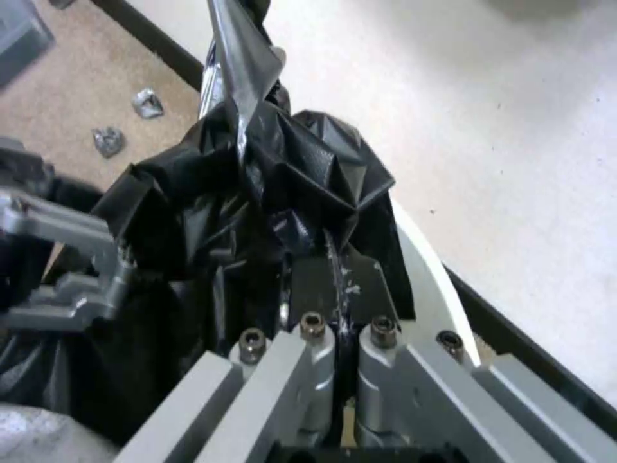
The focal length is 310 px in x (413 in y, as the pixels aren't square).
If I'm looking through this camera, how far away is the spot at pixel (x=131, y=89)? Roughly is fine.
About 65 cm.

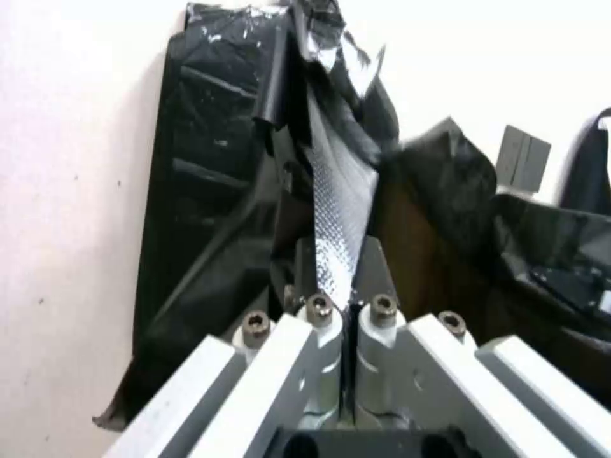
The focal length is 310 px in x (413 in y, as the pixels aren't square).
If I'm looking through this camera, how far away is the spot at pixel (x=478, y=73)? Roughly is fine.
About 52 cm.

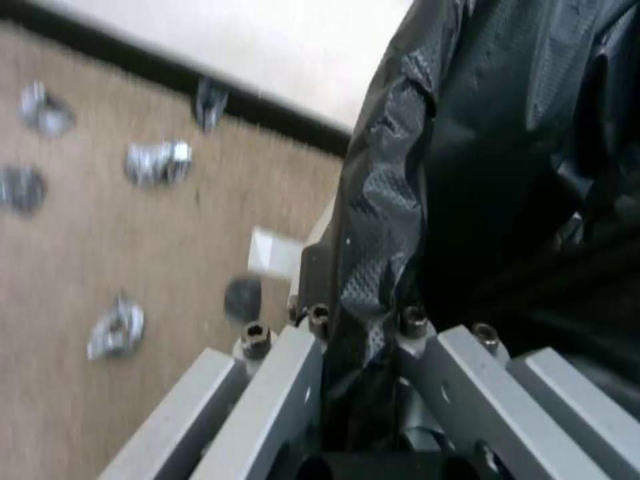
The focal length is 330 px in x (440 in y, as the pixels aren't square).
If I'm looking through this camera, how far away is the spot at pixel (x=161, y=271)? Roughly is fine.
About 43 cm.

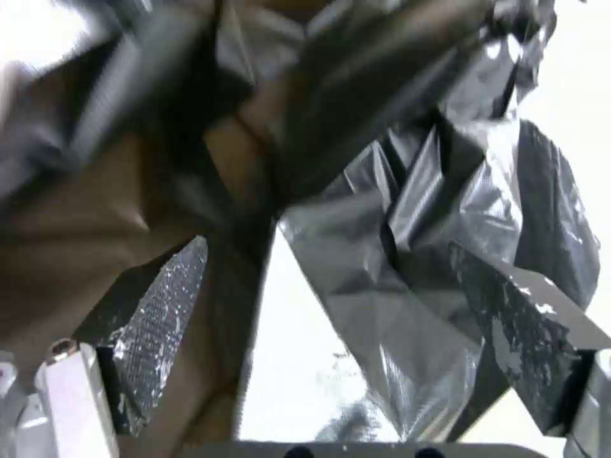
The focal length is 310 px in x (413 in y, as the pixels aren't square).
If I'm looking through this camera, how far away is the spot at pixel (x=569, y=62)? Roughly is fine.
About 23 cm.

